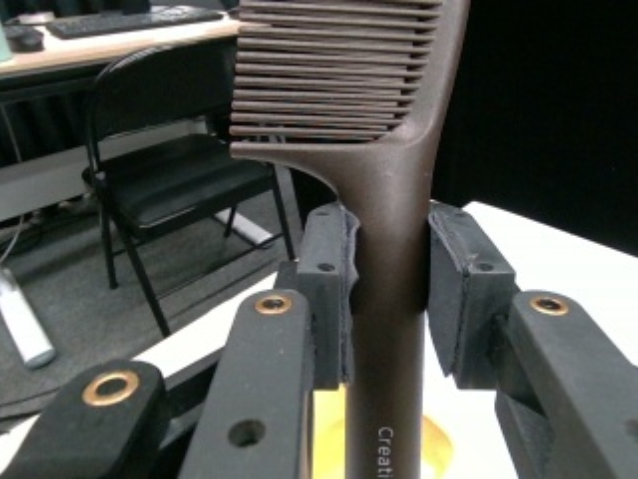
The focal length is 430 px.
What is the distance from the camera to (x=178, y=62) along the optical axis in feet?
2.812

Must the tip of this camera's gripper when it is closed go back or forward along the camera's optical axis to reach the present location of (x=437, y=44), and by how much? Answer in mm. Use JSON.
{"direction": "back", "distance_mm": 17}

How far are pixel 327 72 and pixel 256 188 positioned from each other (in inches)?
42.08

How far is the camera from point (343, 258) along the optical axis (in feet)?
0.276

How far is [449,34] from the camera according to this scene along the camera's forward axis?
0.304 ft

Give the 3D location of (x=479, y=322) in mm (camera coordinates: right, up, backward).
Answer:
(30, -15, -78)

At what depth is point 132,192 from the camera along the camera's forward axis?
1.078m

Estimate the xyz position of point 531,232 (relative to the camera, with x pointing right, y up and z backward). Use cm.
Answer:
(24.7, 0.8, -48.2)

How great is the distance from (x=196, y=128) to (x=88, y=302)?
2.197 feet

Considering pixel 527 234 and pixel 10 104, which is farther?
pixel 10 104

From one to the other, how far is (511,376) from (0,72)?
105.0cm

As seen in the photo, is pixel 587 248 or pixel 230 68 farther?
pixel 230 68

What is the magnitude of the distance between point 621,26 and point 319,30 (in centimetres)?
98.0

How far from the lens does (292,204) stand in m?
1.785

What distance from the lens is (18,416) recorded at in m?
1.085

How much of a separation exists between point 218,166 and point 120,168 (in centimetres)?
25.3

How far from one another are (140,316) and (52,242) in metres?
0.618

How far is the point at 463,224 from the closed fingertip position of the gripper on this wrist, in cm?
2.0

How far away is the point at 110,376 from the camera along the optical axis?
0.209 ft

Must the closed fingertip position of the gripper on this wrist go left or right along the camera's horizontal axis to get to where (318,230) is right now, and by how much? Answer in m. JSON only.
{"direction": "left", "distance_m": 0.020}

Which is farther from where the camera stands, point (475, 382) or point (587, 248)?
point (587, 248)

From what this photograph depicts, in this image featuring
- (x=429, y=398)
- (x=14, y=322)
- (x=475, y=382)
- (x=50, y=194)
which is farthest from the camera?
(x=50, y=194)

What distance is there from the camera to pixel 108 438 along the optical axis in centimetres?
5.3

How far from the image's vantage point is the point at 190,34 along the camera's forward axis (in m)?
1.086

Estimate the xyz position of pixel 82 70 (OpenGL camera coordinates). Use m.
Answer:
(-0.484, 0.348, -0.933)

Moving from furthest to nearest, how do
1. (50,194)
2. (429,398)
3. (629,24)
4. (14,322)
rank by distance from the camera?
(50,194) → (14,322) → (629,24) → (429,398)

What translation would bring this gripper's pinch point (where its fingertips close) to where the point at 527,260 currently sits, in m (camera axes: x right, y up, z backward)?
(0.201, -0.020, -0.330)
